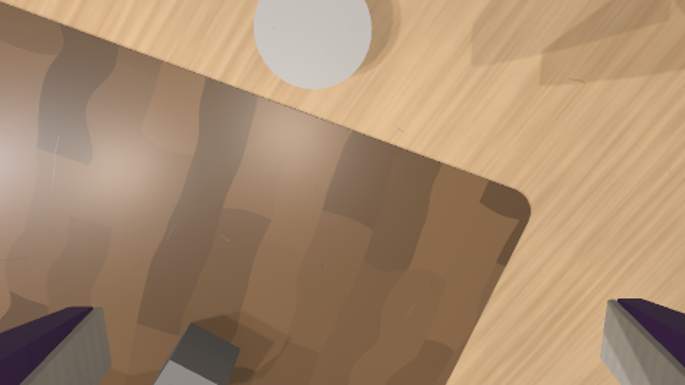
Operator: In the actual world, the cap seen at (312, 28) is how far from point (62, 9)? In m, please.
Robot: About 0.105 meters.
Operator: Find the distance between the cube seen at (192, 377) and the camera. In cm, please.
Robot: About 22.1 centimeters.
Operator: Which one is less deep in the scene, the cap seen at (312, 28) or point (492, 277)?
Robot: The cap seen at (312, 28).
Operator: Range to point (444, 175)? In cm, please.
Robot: About 21.6 centimeters.
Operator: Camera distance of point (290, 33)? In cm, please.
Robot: About 18.6 centimeters.
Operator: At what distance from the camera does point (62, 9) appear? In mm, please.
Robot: About 198 millimeters.
